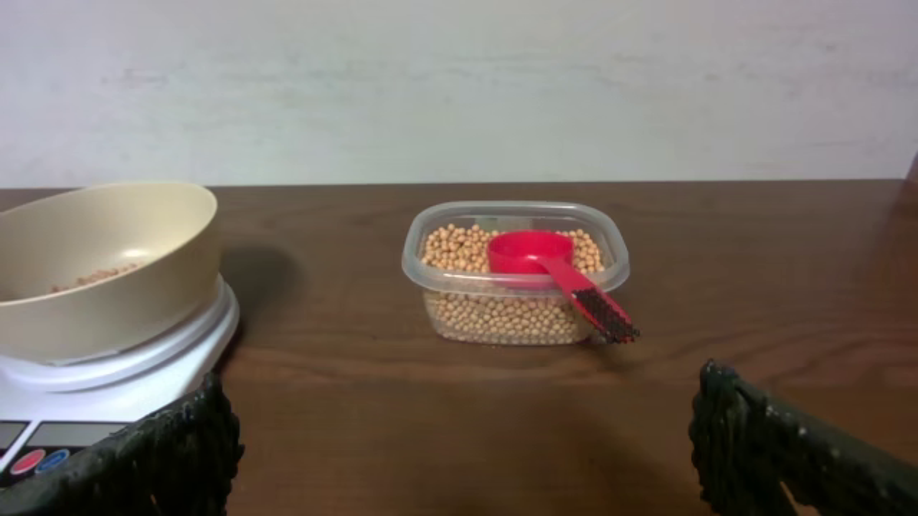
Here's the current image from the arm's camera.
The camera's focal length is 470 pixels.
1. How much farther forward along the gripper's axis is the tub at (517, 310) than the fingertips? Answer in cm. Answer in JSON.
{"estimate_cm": 20.2}
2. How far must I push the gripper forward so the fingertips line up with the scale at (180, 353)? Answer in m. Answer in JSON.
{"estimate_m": 0.187}
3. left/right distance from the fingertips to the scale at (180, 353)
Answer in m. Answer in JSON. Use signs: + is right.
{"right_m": -0.189}
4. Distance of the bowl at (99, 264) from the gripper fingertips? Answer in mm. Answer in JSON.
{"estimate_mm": 400}
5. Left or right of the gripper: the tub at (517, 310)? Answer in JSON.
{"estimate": "right"}
